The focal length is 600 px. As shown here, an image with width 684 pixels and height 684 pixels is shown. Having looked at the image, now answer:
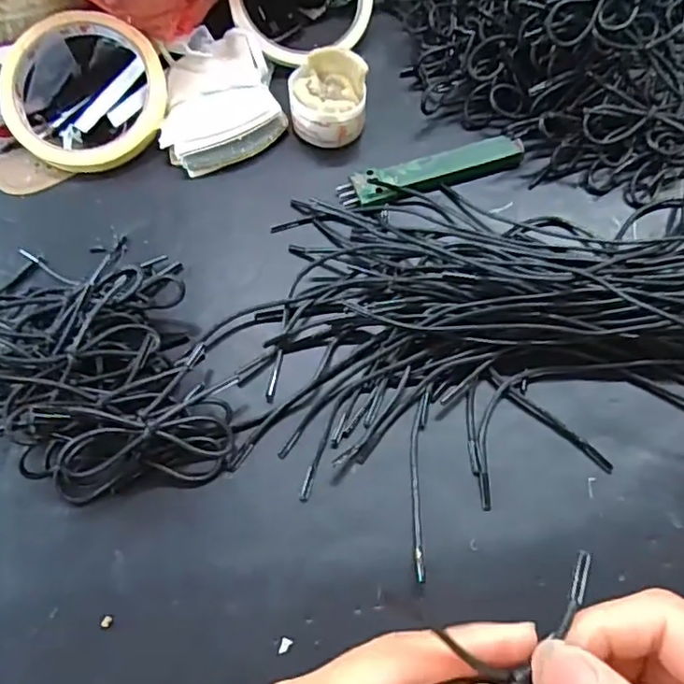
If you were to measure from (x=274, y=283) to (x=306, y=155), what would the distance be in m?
0.090

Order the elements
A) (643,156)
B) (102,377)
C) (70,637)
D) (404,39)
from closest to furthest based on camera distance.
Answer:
(70,637) → (102,377) → (643,156) → (404,39)

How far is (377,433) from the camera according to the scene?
0.939 feet

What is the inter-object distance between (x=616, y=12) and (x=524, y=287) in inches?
6.90

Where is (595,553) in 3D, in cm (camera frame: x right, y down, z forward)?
(10.9, 9.1, 26.1)

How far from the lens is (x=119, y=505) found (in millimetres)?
272

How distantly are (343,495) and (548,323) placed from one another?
128mm

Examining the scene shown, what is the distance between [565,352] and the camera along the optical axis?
0.297m

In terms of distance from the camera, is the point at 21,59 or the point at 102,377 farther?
the point at 21,59

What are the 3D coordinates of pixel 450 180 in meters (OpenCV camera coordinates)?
(0.063, -0.093, 0.350)

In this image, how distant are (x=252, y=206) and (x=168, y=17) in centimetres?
12.5

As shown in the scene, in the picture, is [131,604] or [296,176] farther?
[296,176]

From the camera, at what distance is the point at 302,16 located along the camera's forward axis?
0.412m

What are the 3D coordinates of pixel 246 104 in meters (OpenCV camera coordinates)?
(-0.057, -0.140, 0.357)

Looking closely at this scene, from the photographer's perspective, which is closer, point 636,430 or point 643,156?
point 636,430

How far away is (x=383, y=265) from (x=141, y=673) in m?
0.214

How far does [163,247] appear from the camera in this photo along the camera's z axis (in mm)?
334

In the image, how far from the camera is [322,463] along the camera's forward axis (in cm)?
28.1

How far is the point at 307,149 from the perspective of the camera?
1.198 feet

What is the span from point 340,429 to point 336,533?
0.155 ft

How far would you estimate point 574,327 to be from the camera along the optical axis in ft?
0.955

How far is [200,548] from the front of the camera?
0.264 m

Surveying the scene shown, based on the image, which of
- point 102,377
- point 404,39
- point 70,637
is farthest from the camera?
point 404,39
